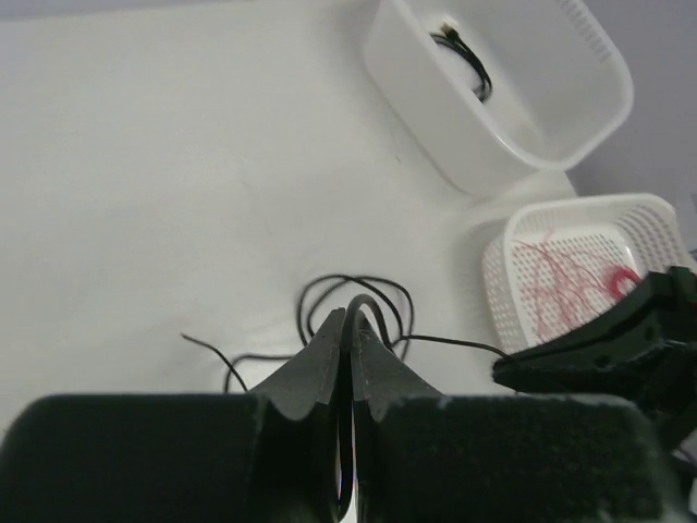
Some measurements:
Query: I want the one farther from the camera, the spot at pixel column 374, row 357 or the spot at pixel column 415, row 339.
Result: the spot at pixel column 415, row 339
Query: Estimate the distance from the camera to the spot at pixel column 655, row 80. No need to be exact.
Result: about 24 inches
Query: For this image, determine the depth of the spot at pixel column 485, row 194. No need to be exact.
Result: about 24 inches
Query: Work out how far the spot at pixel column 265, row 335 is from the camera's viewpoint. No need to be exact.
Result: about 19 inches
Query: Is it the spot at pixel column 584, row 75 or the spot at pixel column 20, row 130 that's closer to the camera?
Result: the spot at pixel column 20, row 130
